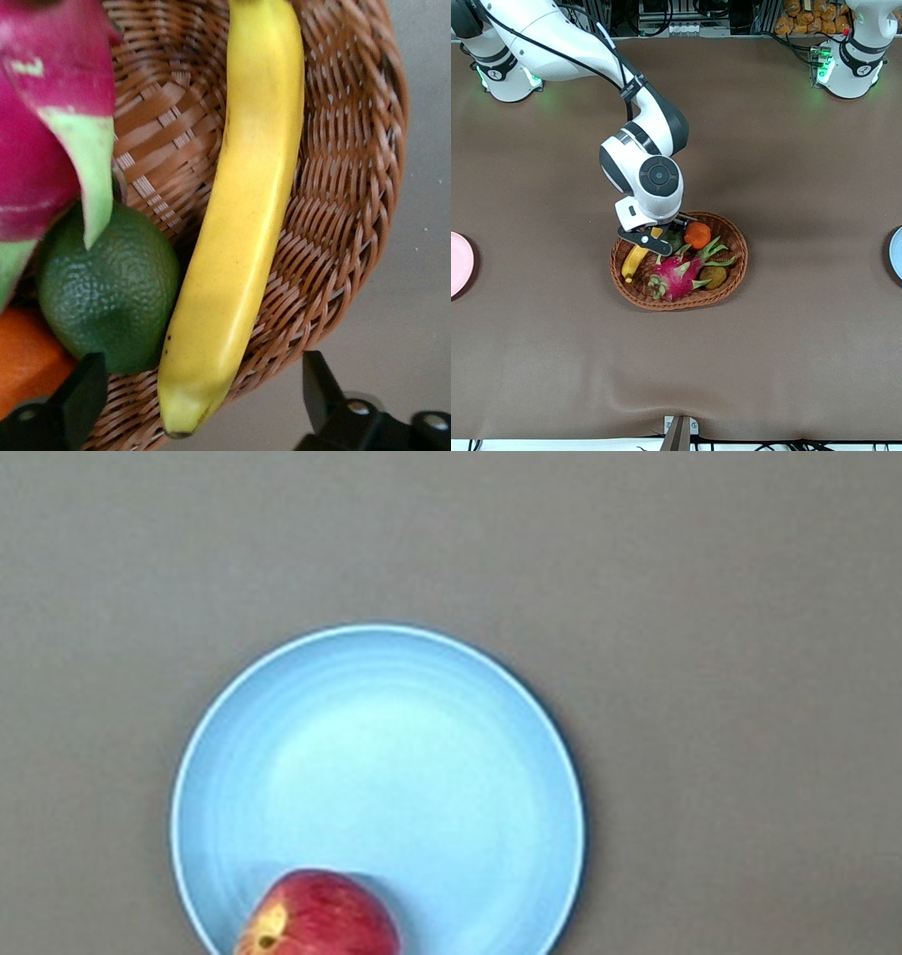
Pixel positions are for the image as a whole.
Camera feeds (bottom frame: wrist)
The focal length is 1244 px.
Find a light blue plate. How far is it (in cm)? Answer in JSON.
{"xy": [401, 775], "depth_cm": 60.7}
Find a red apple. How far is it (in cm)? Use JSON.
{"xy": [321, 954], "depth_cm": 55.9}
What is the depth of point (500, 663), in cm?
60.8
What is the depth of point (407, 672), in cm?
60.0
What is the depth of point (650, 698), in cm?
60.3
